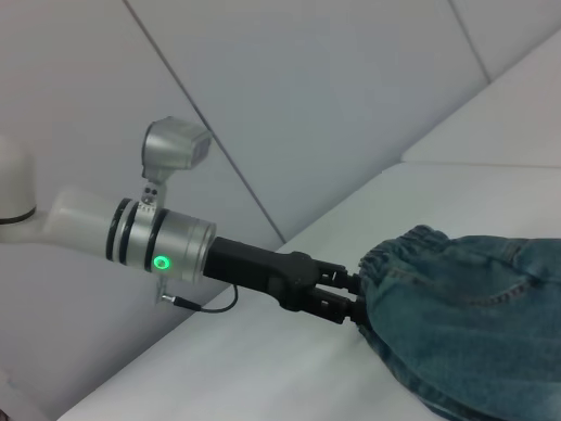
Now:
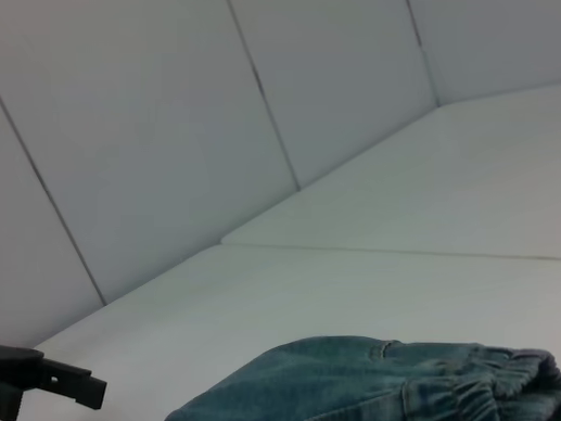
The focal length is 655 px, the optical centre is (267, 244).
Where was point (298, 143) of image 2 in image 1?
[485, 27]
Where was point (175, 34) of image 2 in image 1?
out of view
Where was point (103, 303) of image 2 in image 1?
[283, 239]
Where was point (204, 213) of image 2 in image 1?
[379, 129]
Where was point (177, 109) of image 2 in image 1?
[337, 16]
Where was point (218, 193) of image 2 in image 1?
[393, 105]
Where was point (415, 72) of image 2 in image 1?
out of view
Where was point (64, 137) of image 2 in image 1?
[222, 74]
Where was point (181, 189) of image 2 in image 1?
[351, 107]
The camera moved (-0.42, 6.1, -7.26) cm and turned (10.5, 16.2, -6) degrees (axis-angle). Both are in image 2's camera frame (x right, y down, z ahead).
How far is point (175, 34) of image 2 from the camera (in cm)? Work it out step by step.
Match in image 1: out of view, so can't triangulate
Depth ≈ 93.7 cm
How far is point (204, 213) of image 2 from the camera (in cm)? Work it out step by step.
Match in image 1: (379, 129)
Lens distortion: small
With the camera's turn undone = (379, 129) rotated by (-10.5, -16.2, 6) degrees = (197, 254)
Shift in y = 254 - 213 = 41 px
Pixels from centre = 254 - 244 = 10 px
Depth = (focal length · move down - pixels from centre · move ahead) / shift = (655 · 6.1 - 10 · (-7.26)) / 41 = (3995.5 - (-72.6)) / 41 = 4068.1 / 41 = 99.2 cm
